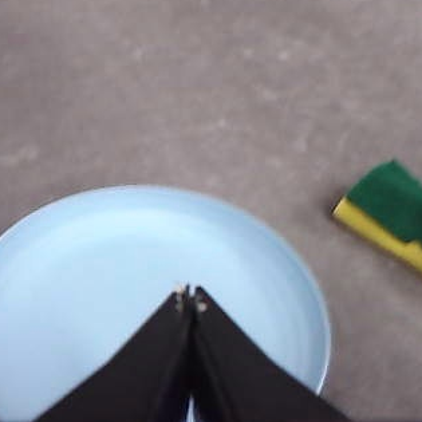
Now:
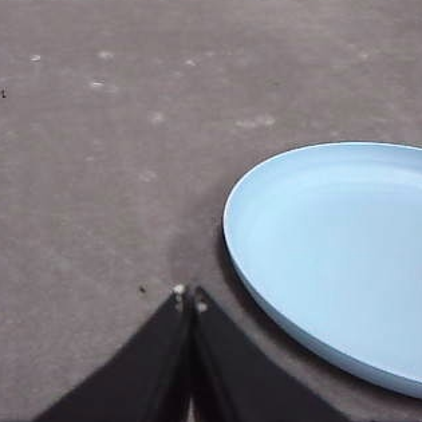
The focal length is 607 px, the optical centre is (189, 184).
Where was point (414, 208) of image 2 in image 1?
[162, 251]
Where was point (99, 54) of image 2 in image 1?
out of view
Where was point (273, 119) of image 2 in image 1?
[37, 150]
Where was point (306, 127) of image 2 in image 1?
[70, 157]
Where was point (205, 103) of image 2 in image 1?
out of view
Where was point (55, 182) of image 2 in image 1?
out of view
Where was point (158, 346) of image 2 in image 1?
on the gripper
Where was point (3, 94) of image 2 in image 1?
out of view
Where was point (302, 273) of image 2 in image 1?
[46, 352]
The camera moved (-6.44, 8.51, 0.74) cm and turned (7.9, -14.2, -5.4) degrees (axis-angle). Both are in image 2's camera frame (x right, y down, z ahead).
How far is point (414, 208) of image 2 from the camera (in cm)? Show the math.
Match in image 1: (162, 251)
Lens distortion: small
With the camera's turn undone = (162, 251) rotated by (-7.9, 14.2, 5.4) degrees = (305, 344)
Shift in y = 344 - 208 = 136 px
Pixels from centre = 344 - 184 = 160 px
Depth = (focal length * move down - pixels from centre * move ahead) / shift = (607 * 8.51 - 160 * 0.74) / 136 = (5165.57 - 118.4) / 136 = 5047.17 / 136 = 37.1 cm
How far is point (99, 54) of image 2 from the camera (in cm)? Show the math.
Match in image 1: out of view, so can't triangulate
Depth by eye: about 57.7 cm
